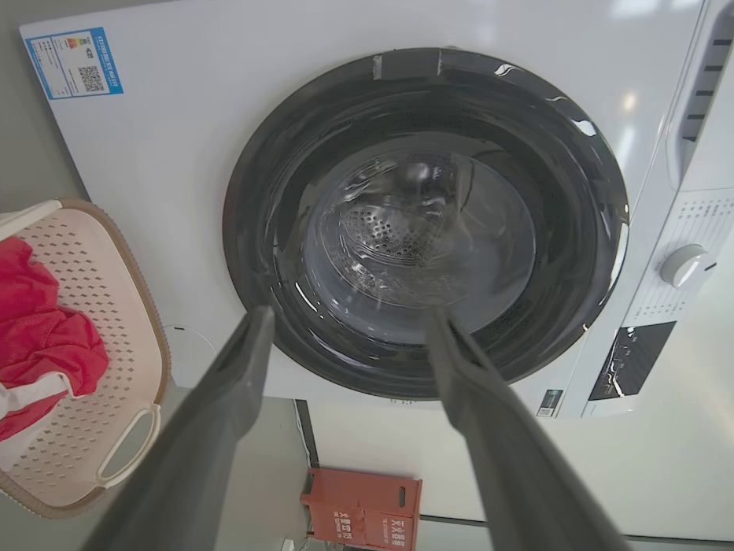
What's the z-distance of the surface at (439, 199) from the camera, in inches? 19.8
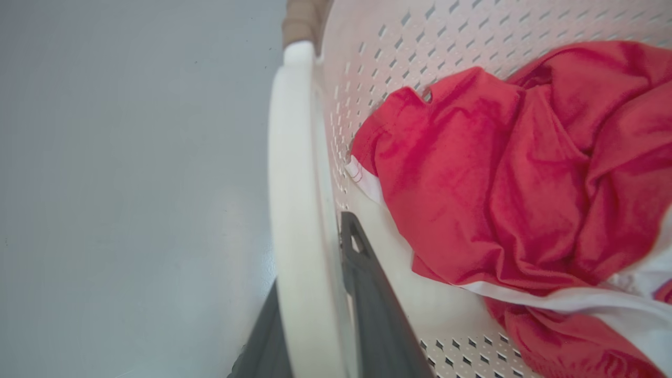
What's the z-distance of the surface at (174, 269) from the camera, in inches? 8.0
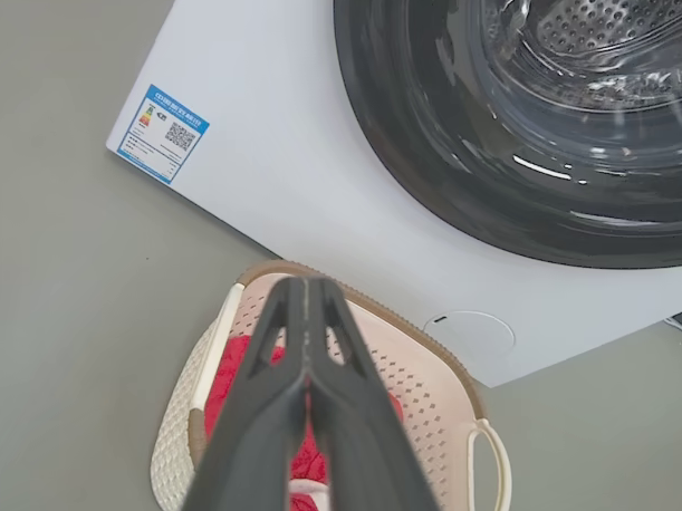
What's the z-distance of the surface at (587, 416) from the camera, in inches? 35.4
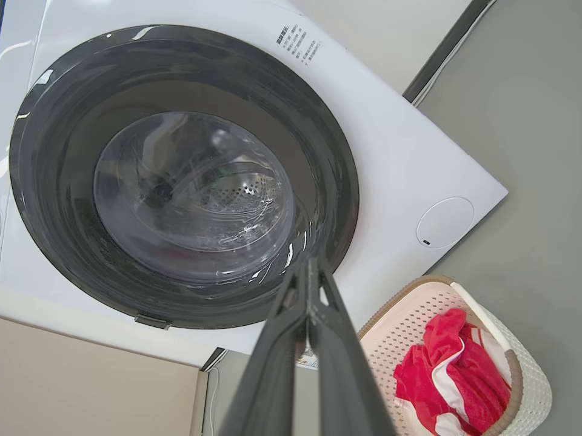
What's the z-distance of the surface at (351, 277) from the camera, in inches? 22.1
